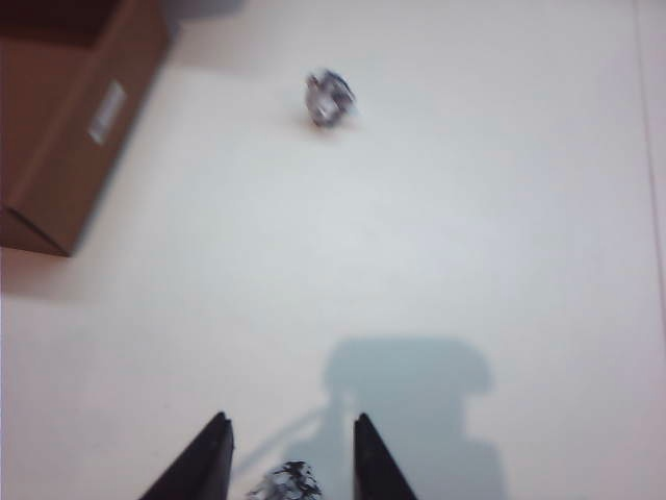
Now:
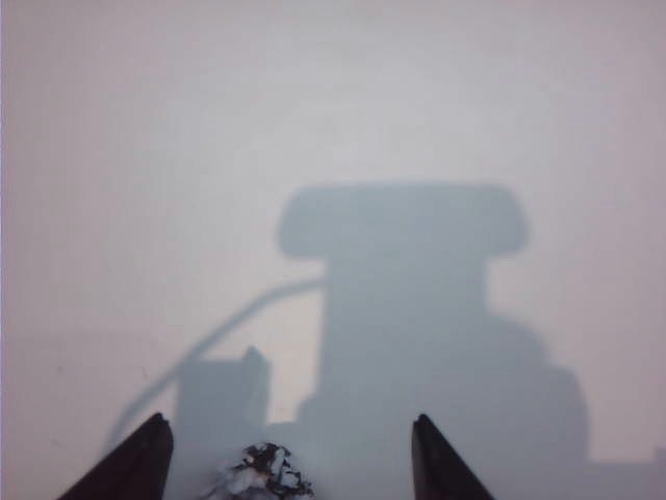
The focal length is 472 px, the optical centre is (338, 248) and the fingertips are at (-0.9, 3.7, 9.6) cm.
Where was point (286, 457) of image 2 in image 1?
[308, 469]
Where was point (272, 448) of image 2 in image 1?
[301, 462]
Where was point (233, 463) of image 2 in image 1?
[277, 469]
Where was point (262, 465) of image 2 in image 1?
[295, 470]
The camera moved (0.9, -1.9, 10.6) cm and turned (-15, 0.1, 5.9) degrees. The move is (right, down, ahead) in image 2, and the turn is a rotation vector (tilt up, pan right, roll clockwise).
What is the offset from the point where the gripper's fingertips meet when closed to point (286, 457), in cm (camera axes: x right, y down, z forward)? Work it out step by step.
In image 1: (308, 469)
Lens distortion: small
Without the rotation = (308, 469) rotated by (15, -0.1, -5.9) degrees = (325, 334)
Disparity in y = 334 - 457 = -123 px
Pixels from centre = 334 - 248 = 86 px
Depth = (focal length × move down - pixels from centre × move ahead) / disparity = (472 × (-1.9) - 86 × 10.6) / (-123) = (-896.8 - 911.6) / (-123) = -1808.4 / (-123) = 14.7 cm
Right of the camera = (x - centre x) × depth / focal length = (286 - 338) × 14.7 / 472 = -1.6 cm
Down from the camera = (y - centre y) × depth / focal length = (457 - 248) × 14.7 / 472 = 6.5 cm
Offset = (right, down, depth) - fingertips = (-1.6, 6.5, 14.7) - (-0.9, 3.7, 9.6) = (-0.7, 2.8, 5.1) cm
Between the fingers? no
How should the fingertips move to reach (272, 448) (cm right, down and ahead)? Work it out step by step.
In image 1: (301, 462)
Lens distortion: small
Without the rotation = (301, 462) rotated by (15, -0.1, -5.9) degrees = (317, 329)
Disparity in y = 329 - 448 = -119 px
Pixels from centre = 329 - 248 = 81 px
Depth = (focal length × move down - pixels from centre × move ahead) / disparity = (472 × (-1.9) - 81 × 10.6) / (-119) = (-896.8 - 858.6) / (-119) = -1755.4 / (-119) = 14.8 cm
Right of the camera = (x - centre x) × depth / focal length = (272 - 338) × 14.8 / 472 = -2.1 cm
Down from the camera = (y - centre y) × depth / focal length = (448 - 248) × 14.8 / 472 = 6.3 cm
Offset = (right, down, depth) - fingertips = (-2.1, 6.3, 14.8) - (-0.9, 3.7, 9.6) = (-1.2, 2.6, 5.2) cm
Between the fingers? no
